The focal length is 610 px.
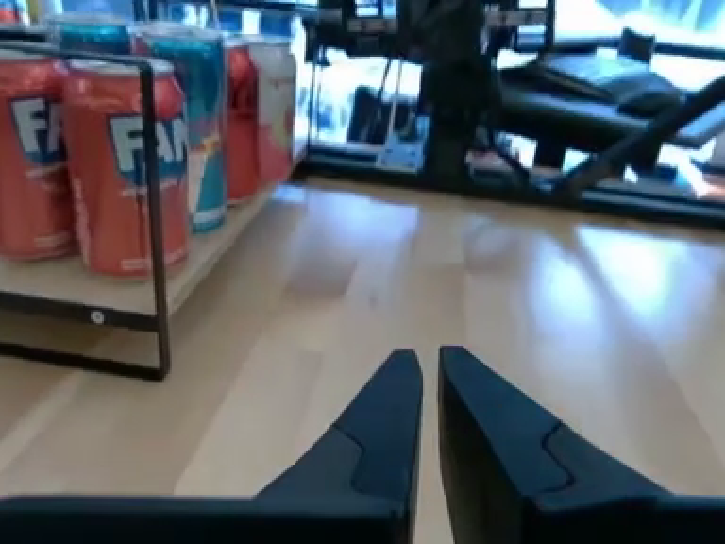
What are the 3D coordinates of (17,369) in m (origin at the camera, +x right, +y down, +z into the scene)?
(-0.199, 0.056, 0.350)

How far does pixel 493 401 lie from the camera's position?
0.269 ft

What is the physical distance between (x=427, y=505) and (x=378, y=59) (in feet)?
1.296

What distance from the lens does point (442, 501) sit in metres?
0.297

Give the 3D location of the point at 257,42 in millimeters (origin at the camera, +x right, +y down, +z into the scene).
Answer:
(-80, -176, 467)

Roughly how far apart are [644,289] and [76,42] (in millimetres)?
482

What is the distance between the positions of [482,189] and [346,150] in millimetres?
179

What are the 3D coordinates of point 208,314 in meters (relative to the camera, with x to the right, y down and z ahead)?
(-0.107, 0.029, 0.424)

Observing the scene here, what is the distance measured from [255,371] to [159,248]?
102mm

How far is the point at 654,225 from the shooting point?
69.3 centimetres

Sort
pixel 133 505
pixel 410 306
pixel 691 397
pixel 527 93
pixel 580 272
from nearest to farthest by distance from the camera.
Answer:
1. pixel 133 505
2. pixel 691 397
3. pixel 410 306
4. pixel 580 272
5. pixel 527 93

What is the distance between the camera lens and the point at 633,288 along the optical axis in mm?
535

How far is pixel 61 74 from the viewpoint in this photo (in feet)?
1.104

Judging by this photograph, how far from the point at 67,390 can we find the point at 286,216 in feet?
0.988

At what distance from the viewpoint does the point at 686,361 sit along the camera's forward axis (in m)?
0.434

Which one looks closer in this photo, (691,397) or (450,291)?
(691,397)

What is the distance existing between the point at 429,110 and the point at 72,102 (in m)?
0.444

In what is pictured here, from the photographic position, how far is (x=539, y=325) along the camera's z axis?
0.459 metres

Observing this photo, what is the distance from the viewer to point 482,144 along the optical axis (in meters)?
0.709

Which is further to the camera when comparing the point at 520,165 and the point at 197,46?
the point at 520,165

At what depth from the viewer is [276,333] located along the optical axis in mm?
414

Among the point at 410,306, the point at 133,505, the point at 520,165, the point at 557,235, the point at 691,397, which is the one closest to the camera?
the point at 133,505
